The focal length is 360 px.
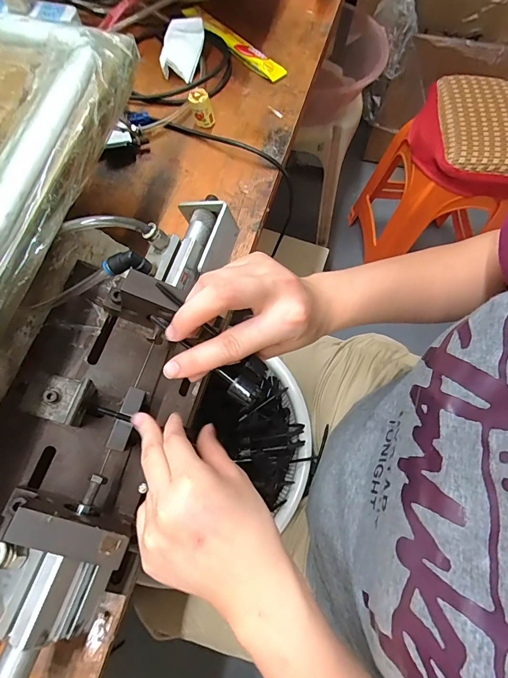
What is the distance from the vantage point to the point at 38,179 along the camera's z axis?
0.864ft

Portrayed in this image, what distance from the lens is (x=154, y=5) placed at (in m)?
0.540

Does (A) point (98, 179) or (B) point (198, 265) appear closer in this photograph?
(B) point (198, 265)

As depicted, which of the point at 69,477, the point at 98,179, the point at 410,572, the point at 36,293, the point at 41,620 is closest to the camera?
the point at 410,572

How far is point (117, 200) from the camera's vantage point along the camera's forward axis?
441 millimetres

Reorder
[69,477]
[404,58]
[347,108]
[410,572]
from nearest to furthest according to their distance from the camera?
[410,572]
[69,477]
[347,108]
[404,58]

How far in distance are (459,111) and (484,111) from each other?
0.055m

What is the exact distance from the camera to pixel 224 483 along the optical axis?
0.220 m

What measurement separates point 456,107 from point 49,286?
1.001 metres

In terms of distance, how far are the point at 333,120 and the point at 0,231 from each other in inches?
36.88

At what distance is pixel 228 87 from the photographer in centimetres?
51.5

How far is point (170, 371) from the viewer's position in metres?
0.226

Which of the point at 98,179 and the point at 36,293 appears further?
the point at 98,179

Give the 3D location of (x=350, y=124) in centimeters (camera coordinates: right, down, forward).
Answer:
(26.4, -59.1, 98.9)

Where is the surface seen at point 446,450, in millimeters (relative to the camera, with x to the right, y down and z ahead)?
(102, 59, 190)

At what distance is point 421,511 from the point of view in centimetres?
19.0

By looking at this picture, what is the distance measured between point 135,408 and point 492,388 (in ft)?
0.801

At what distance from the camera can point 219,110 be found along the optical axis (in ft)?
1.647

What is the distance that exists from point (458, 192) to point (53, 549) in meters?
0.991

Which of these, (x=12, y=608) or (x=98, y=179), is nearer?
(x=12, y=608)

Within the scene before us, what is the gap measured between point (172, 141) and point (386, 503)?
1.581 feet

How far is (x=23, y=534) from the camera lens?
0.216 metres

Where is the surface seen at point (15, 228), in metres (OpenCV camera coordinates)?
(-0.166, -0.077, 0.250)
